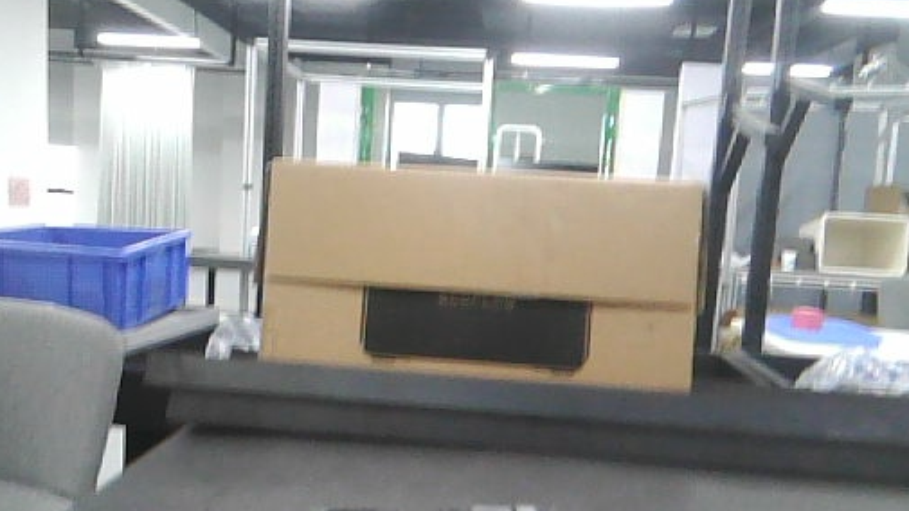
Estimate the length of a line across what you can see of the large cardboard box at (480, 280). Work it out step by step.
Actual span ≈ 21.4 cm
Edge pixels: (475, 375), (487, 174)
Apparent span = √((487 - 475)² + (375 - 174)²) = 201 px
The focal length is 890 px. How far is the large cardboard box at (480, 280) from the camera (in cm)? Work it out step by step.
Distance from the camera = focal length × actual span / apparent span = 890 × 21.4 / 201 = 94.8 cm
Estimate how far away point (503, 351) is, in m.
0.938
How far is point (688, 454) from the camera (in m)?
0.925
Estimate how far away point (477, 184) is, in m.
0.917
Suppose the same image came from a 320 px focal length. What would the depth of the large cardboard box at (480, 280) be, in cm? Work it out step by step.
Distance from the camera = focal length × actual span / apparent span = 320 × 21.4 / 201 = 34.1 cm
